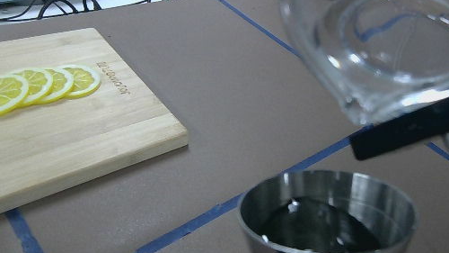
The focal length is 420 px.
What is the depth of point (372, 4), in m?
0.09
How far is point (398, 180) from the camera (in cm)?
43.8
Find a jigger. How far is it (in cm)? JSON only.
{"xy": [328, 233], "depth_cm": 13.6}
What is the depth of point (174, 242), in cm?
33.4
